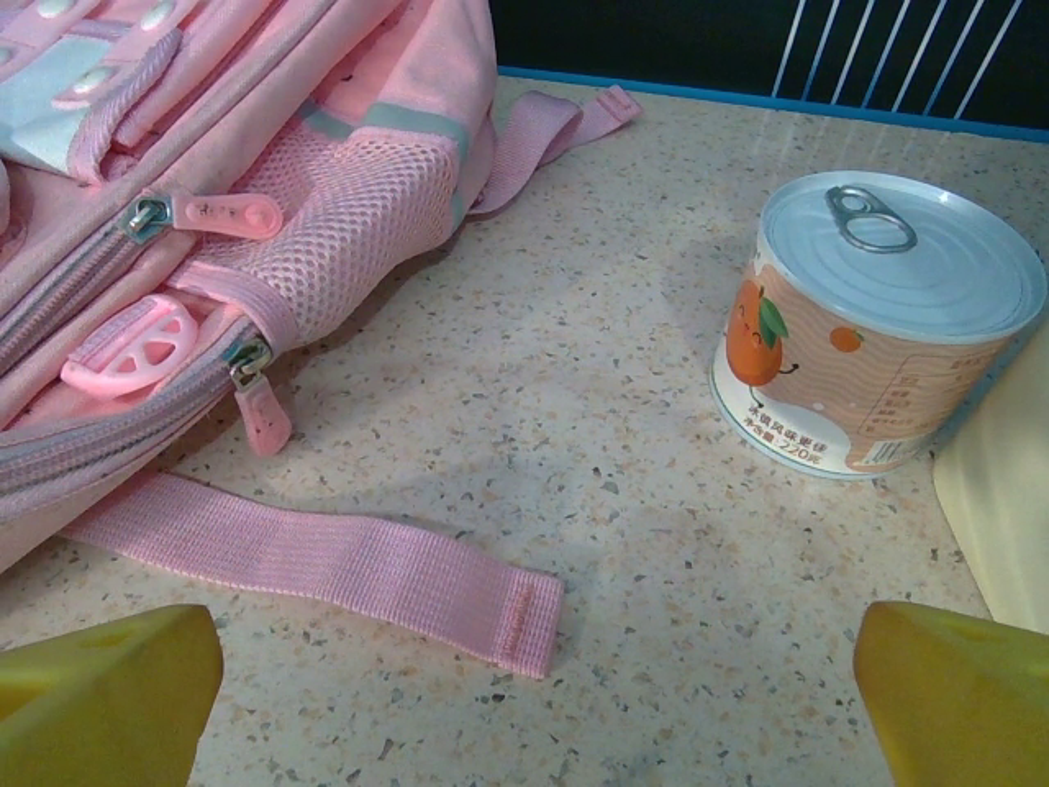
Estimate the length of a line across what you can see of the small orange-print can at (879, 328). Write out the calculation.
True span ≈ 9.4 cm
Edge pixels: (829, 477), (928, 185)
Span in pixels = √((928 - 829)² + (477 - 185)²) = 308 px
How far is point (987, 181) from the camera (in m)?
0.323
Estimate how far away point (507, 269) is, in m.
0.263
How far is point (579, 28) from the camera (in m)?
0.400
